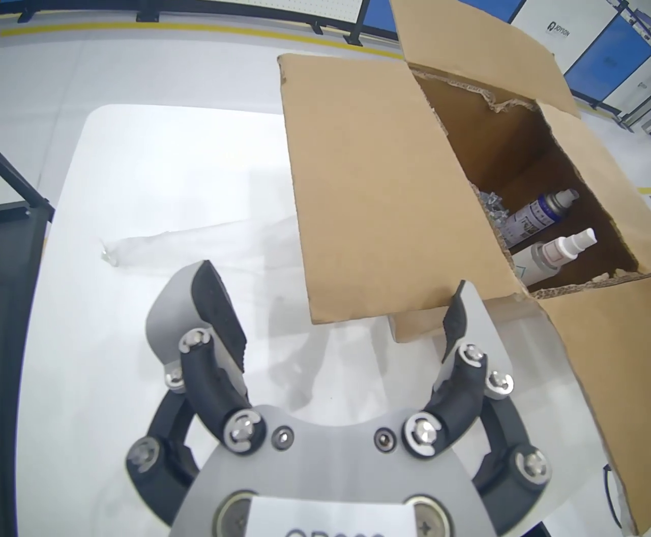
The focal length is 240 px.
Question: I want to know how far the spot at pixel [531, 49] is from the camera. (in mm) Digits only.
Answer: 298

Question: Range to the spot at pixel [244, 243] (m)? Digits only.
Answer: 0.279

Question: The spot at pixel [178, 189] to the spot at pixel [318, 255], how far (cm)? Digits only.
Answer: 25.7

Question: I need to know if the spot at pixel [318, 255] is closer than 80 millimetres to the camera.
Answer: No.

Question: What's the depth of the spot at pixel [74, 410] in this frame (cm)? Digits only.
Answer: 17.9

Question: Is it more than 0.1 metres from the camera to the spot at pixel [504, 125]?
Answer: Yes.

